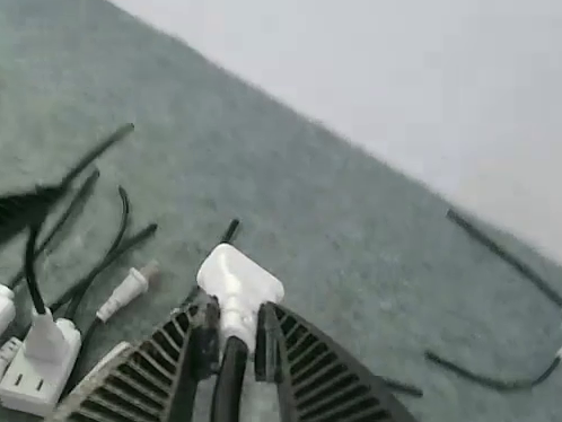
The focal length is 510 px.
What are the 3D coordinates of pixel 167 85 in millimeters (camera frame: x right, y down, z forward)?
(-111, -124, 499)

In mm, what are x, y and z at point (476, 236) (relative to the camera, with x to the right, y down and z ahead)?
(177, 23, 464)

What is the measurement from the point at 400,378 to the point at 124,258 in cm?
21.4

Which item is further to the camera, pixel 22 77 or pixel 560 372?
pixel 22 77

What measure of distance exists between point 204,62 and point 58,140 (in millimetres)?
186

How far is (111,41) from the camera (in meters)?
0.523

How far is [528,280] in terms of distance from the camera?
447 millimetres

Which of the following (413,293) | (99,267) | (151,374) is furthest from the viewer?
(413,293)

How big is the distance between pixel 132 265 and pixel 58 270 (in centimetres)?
4.9

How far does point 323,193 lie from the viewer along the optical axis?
0.454 m

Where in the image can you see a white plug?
[239, 282]

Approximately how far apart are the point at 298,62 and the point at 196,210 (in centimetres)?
18.4

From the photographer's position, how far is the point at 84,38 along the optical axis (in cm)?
51.4

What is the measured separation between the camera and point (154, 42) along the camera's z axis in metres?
0.540

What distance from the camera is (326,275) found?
15.69 inches

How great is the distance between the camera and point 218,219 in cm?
40.8

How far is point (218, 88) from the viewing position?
0.515m

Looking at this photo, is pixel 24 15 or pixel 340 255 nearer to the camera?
pixel 340 255
